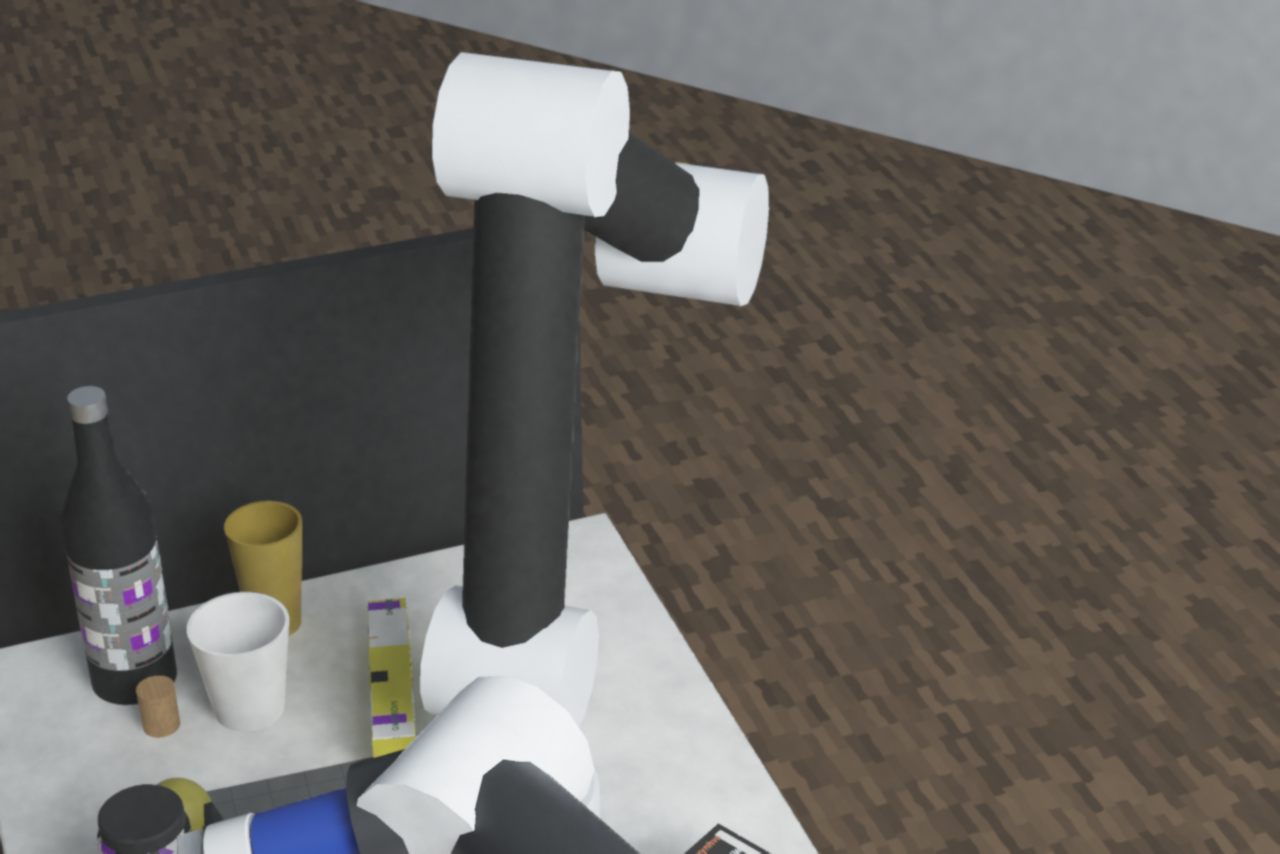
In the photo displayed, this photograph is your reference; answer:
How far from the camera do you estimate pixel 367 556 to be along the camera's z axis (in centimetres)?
218.4

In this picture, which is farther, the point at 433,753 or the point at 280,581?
the point at 280,581

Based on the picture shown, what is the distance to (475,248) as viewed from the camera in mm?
1551

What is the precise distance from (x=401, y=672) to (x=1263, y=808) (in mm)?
1400

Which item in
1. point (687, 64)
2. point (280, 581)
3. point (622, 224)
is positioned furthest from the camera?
point (687, 64)

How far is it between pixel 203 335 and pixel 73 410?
24.5 cm

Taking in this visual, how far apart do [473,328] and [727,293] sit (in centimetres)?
20.8

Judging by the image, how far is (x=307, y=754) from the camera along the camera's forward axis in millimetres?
1845

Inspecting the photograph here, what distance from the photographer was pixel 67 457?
1998 millimetres

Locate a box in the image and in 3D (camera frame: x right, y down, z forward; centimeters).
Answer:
(390, 676), at (-21.5, 21.5, 185.0)

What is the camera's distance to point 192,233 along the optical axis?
13.343ft

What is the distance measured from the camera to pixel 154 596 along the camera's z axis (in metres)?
1.858

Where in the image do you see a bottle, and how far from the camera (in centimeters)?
[113, 561], 181.1 centimeters

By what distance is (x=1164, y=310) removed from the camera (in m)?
3.828

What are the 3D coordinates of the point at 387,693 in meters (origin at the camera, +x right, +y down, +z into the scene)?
(-0.215, 0.227, 1.831)

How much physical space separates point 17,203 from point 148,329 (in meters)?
2.362

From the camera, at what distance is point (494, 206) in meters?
1.518

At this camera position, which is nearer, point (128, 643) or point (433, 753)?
point (433, 753)

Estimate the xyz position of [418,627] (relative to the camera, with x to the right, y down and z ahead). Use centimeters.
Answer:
(-20.5, 18.6, 198.8)
